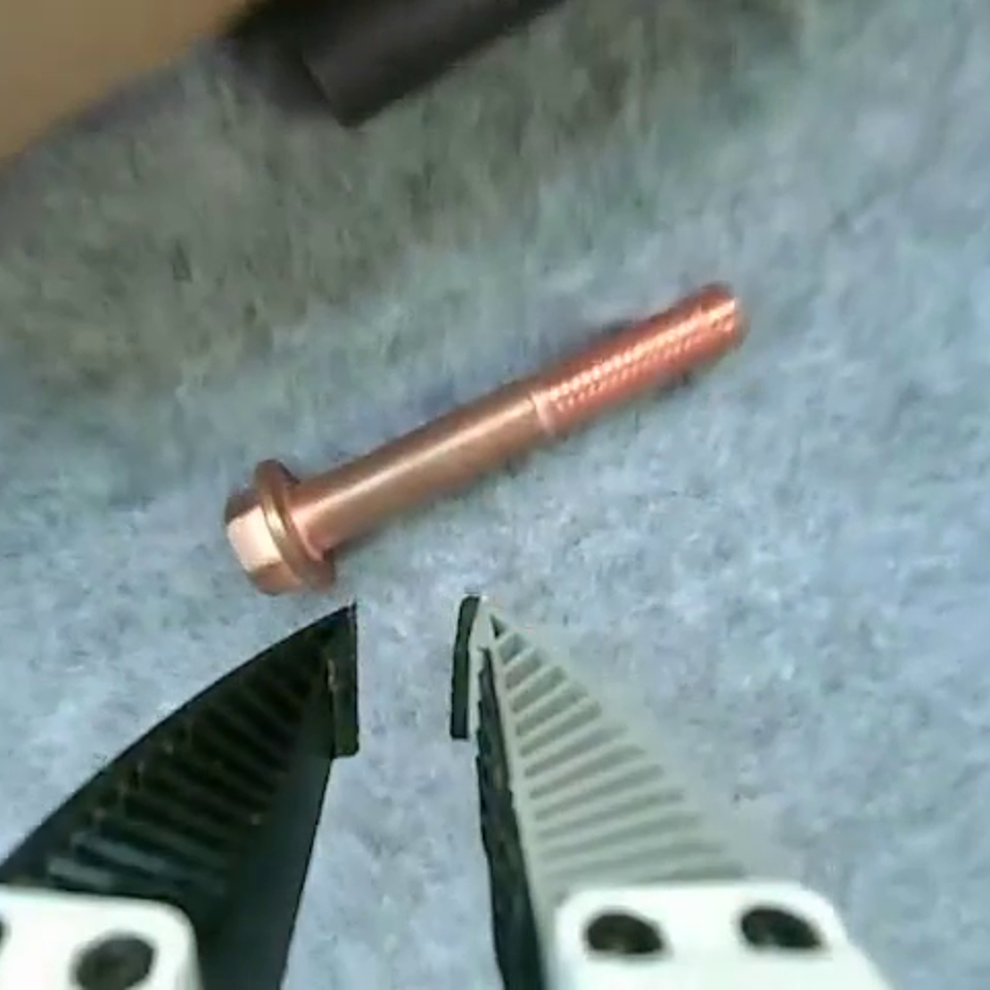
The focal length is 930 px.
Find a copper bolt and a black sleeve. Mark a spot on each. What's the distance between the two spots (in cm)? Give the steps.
Copper bolt: at (465, 444), depth ≈ 12.7 cm
Black sleeve: at (384, 42), depth ≈ 10.4 cm
Difference in the image plane ≈ 4.5 cm
Depth difference = 12.7 - 10.4 = 2.3 cm
Distance = √(difference in the image plane² + depth difference²) = √(4.5² + 2.3²) = 5.1 cm
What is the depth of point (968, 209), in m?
0.121
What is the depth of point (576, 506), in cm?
13.8
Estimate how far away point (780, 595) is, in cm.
14.2
